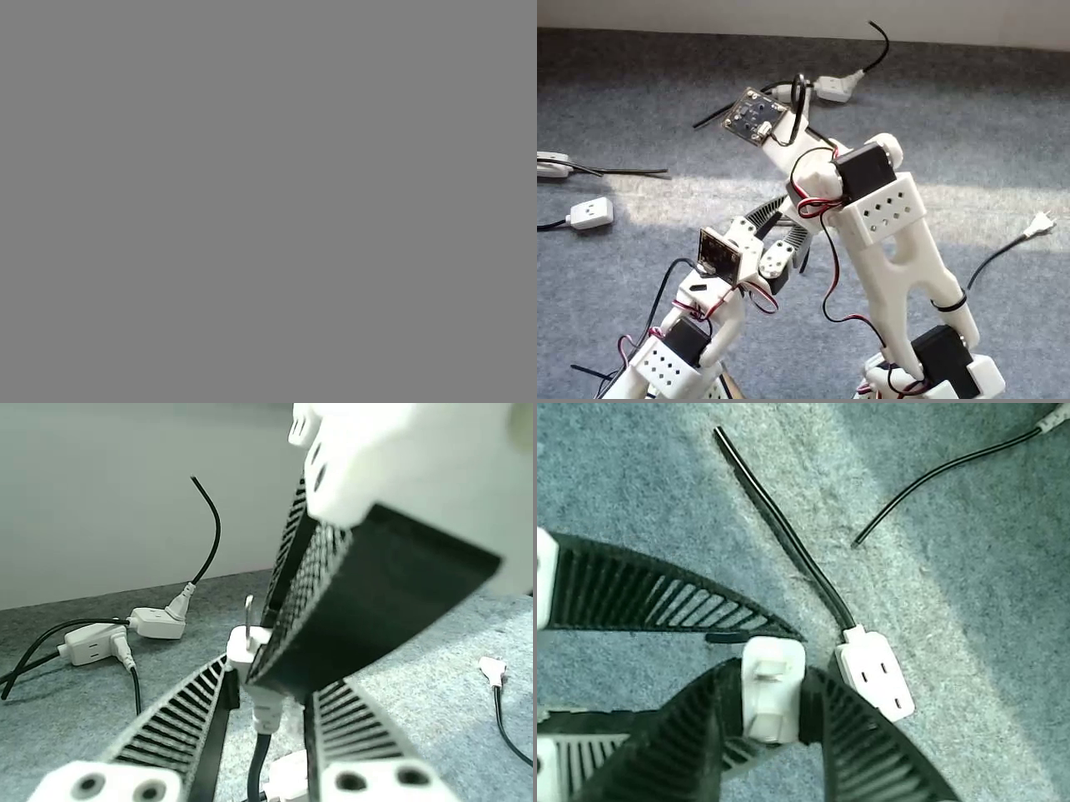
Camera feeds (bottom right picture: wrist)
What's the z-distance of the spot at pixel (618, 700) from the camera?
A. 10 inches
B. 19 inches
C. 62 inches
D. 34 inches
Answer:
A. 10 inches
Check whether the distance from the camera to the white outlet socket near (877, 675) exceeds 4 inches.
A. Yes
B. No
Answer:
A. Yes
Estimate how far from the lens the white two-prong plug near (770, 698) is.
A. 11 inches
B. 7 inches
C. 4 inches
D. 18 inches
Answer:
C. 4 inches
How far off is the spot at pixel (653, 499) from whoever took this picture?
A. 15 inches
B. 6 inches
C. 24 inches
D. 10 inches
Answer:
D. 10 inches
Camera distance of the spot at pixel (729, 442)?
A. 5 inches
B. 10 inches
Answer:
B. 10 inches
